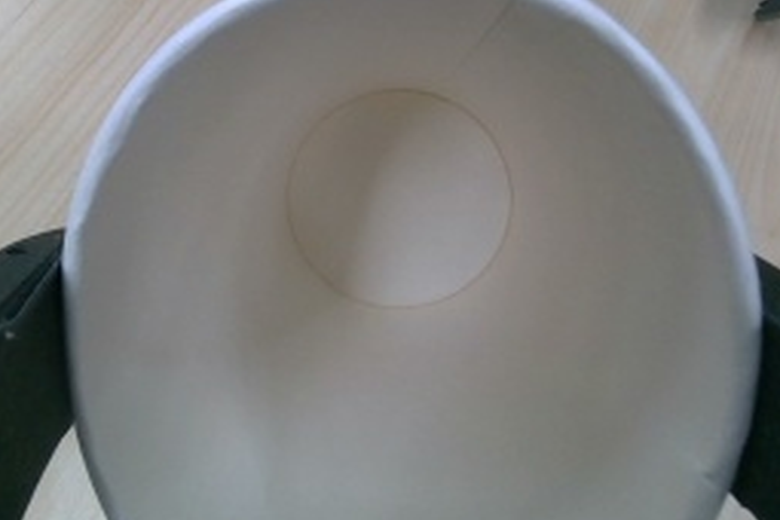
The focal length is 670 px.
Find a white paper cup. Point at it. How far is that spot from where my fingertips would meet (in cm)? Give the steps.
Where the fingertips would meet: at (353, 261), depth ~ 11.4 cm
White paper cup: at (411, 298), depth ~ 14.0 cm
Forward = object depth - fingertip depth = 14.0 - 11.4 = 2.6 cm
Right of the fingertips ~ 1.4 cm
Down from the fingertips ~ 0.9 cm
Total distance = sqrt(forward**2 + right**2 + down**2) = sqrt(2.6**2 + 1.4**2 + 0.9**2) = 3.1 cm
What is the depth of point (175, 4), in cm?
26.8
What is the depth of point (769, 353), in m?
0.070
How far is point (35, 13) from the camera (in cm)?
26.8
